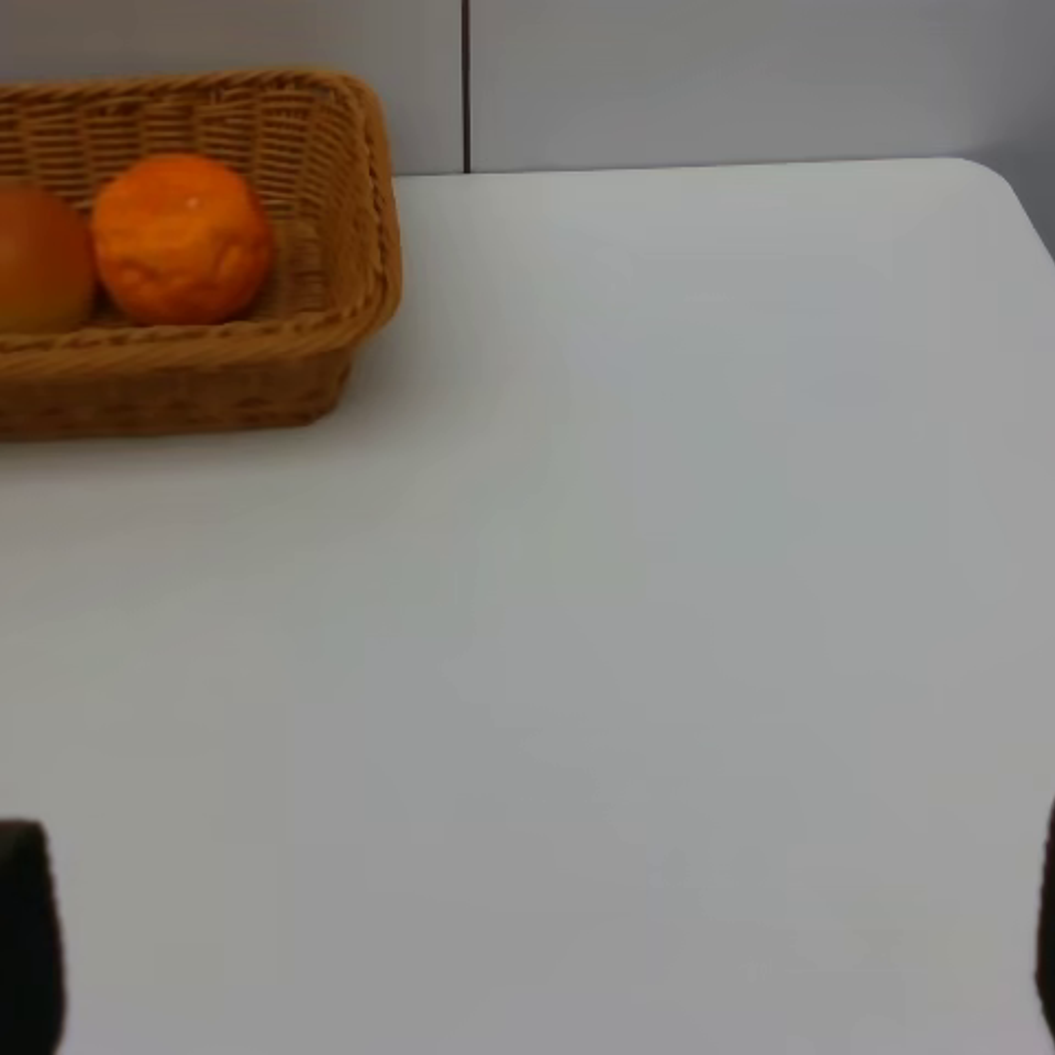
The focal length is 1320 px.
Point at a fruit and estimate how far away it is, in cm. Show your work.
Position in the image: (185, 247)
Edges: (95, 239), (273, 239)
Apparent size = 273 - 95 = 178 px
Physical size: about 6.9 cm
Distance from the camera = focal length * physical size / apparent size = 1320 * 6.9 / 178 = 51.2 cm
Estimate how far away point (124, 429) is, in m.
0.521
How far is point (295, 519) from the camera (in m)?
0.500
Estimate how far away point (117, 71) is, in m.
0.602
